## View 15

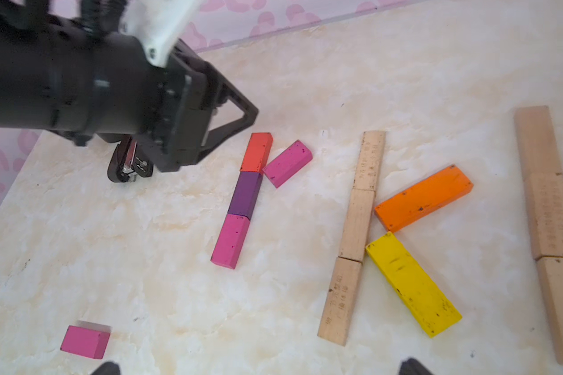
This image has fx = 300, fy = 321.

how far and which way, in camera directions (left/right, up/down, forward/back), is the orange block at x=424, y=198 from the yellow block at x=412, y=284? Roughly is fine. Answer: 3 cm right / 7 cm up / 3 cm forward
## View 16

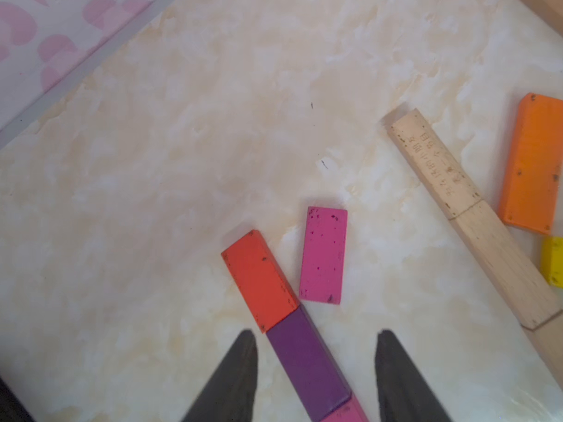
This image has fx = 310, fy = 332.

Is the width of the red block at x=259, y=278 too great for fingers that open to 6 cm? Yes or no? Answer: no
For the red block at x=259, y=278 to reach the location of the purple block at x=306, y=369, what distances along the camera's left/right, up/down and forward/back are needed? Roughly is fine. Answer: 3 cm right / 5 cm down / 2 cm back
